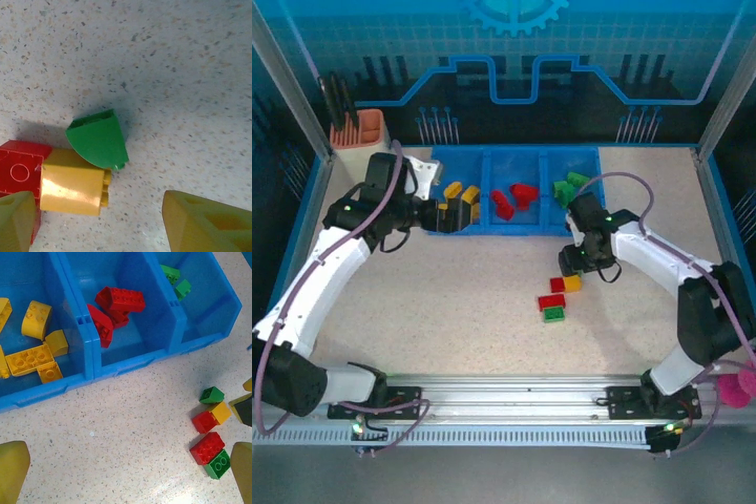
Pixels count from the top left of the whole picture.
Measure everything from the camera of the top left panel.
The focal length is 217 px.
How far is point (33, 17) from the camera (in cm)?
14.3
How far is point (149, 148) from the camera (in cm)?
15.7
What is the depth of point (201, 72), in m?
0.145
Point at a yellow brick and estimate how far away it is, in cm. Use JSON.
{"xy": [72, 188], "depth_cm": 13.3}
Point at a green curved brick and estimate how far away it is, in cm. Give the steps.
Location: (97, 138)
Edges: (75, 150), (123, 136)
Size in the image = sqrt((123 - 75)**2 + (150 - 136)**2) = 50 px
True size ~ 2.9 cm
Distance = focal length * true size / size in the image = 217 * 2.9 / 50 = 12.6 cm
